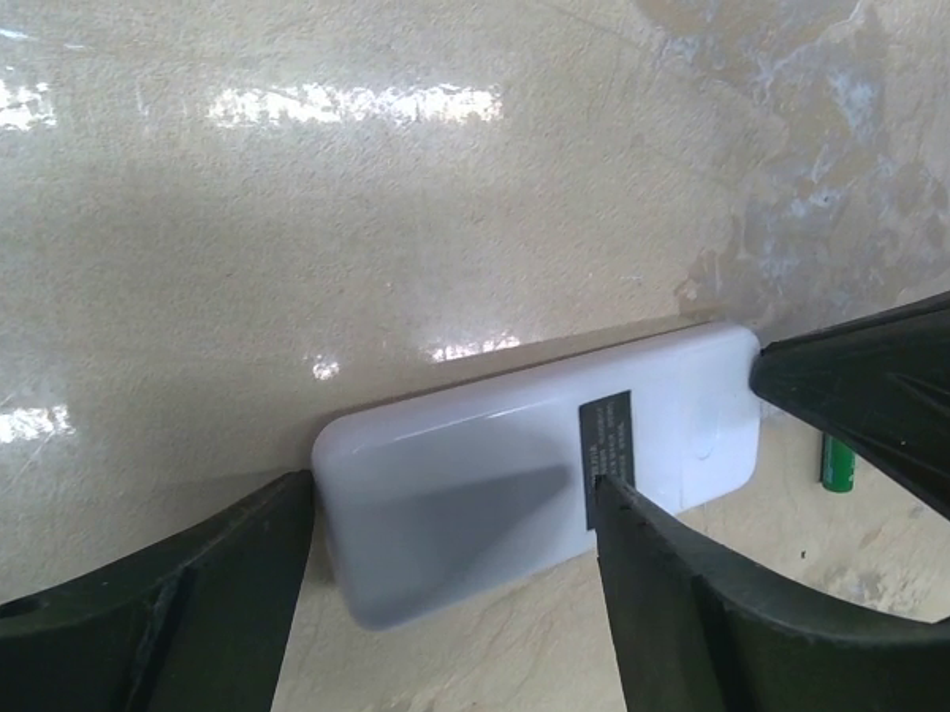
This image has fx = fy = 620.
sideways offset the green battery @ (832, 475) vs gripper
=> right 13.8 centimeters
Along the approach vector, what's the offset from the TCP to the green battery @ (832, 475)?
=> 4.6 centimeters
